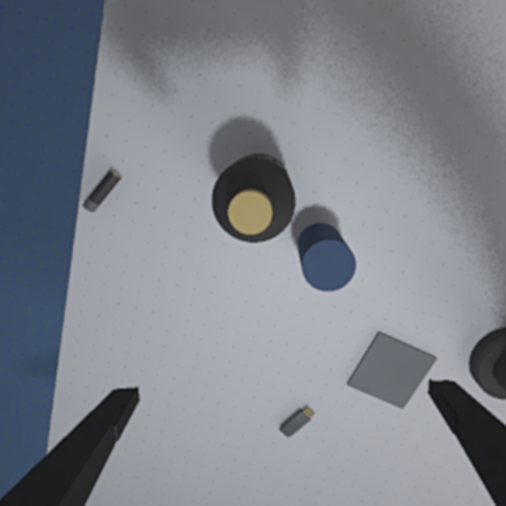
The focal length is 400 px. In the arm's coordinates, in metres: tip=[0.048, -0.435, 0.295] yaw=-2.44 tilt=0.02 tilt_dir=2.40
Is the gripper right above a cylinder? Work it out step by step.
Cylinder: pixel (325, 257)
Where the gripper would land: (277, 229)
Offset right in the image: about 0.044 m
Offset up in the image: about -0.039 m
Image right, in the arm's axes = (cos(yaw), sin(yaw)) = (cos(-2.44), sin(-2.44)) = (-0.764, -0.645)
Image up, in the arm's axes = (-sin(yaw), cos(yaw)) = (0.645, -0.764)
Move = offset right * image right + offset up * image up = 0.044 * (-0.764, -0.645) + (-0.039) * (0.645, -0.764) = (-0.059, 0.001) m
New position = tip + move = (0.048, -0.435) + (-0.059, 0.001) = (-0.011, -0.434) m
Length of the move = sqrt((-0.059)^2 + 0.001^2) = 0.059 m
Lined up (within 0.02 m)? 0.059 >= 0.02, so no
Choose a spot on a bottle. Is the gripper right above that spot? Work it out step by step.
Bottle: pixel (253, 203)
Where the gripper would land: (277, 229)
Offset right in the image: about -0.015 m
Offset up in the image: about 0.029 m
Image right, in the arm's axes = (cos(yaw), sin(yaw)) = (cos(-2.44), sin(-2.44)) = (-0.764, -0.645)
Image up, in the arm's axes = (-sin(yaw), cos(yaw)) = (0.645, -0.764)
Move = offset right * image right + offset up * image up = -0.015 * (-0.764, -0.645) + 0.029 * (0.645, -0.764) = (0.030, -0.012) m
New position = tip + move = (0.048, -0.435) + (0.030, -0.012) = (0.078, -0.447) m
Length of the move = sqrt(0.030^2 + (-0.012)^2) = 0.032 m
Lined up (within 0.02 m)? 0.032 >= 0.02, so no
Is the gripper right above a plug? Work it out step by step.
Plug: pixel (297, 422)
Where the gripper would land: (277, 229)
Offset right in the image: about 0.017 m
Offset up in the image: about -0.276 m
Image right, in the arm's axes = (cos(yaw), sin(yaw)) = (cos(-2.44), sin(-2.44)) = (-0.764, -0.645)
Image up, in the arm's axes = (-sin(yaw), cos(yaw)) = (0.645, -0.764)
Move = offset right * image right + offset up * image up = 0.017 * (-0.764, -0.645) + (-0.276) * (0.645, -0.764) = (-0.191, 0.200) m
New position = tip + move = (0.048, -0.435) + (-0.191, 0.200) = (-0.143, -0.235) m
Length of the move = sqrt((-0.191)^2 + 0.200^2) = 0.277 m
Lined up (within 0.02 m)? 0.277 >= 0.02, so no
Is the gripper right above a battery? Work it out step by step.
Battery: pixel (101, 190)
Where the gripper would land: (277, 229)
Offset right in the image: about -0.181 m
Offset up in the image: about 0.025 m
Image right, in the arm's axes = (cos(yaw), sin(yaw)) = (cos(-2.44), sin(-2.44)) = (-0.764, -0.645)
Image up, in the arm's axes = (-sin(yaw), cos(yaw)) = (0.645, -0.764)
Move = offset right * image right + offset up * image up = -0.181 * (-0.764, -0.645) + 0.025 * (0.645, -0.764) = (0.154, 0.098) m
New position = tip + move = (0.048, -0.435) + (0.154, 0.098) = (0.202, -0.337) m
Length of the move = sqrt(0.154^2 + 0.098^2) = 0.183 m
Lined up (within 0.02 m)? 0.183 >= 0.02, so no
